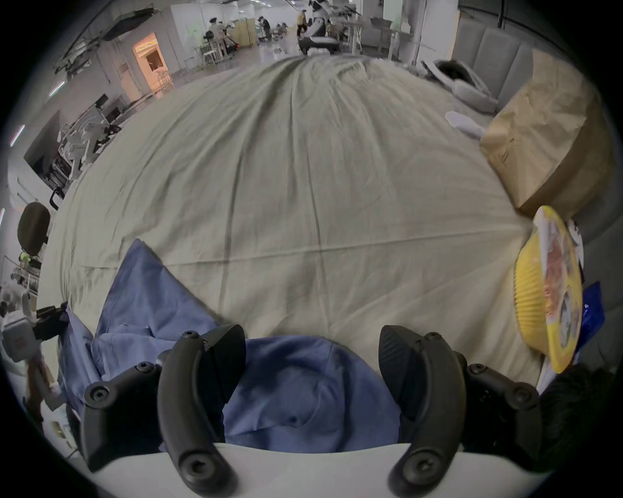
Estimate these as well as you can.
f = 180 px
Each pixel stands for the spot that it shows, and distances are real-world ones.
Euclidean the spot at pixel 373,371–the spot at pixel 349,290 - 6.0 cm.
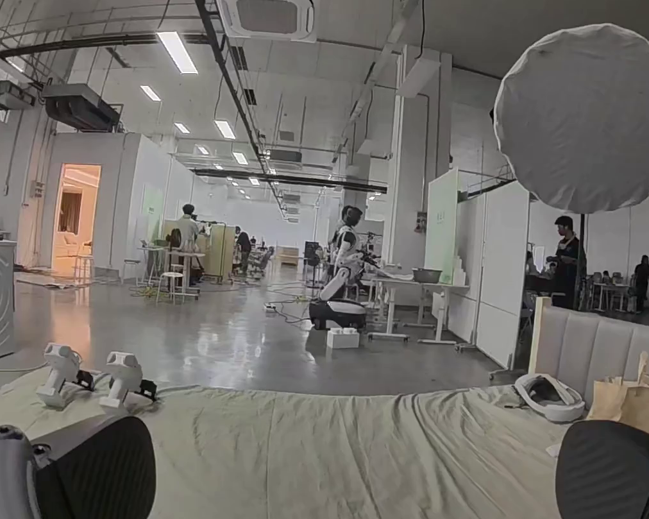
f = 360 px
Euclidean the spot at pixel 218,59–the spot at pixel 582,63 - 501.1 cm.
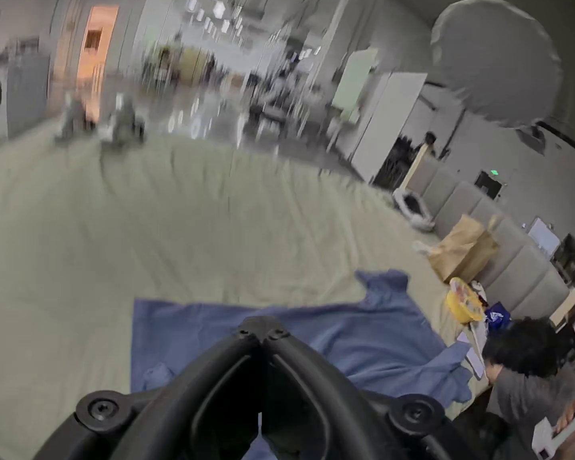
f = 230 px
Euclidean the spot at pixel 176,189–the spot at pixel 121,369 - 44.2 cm.
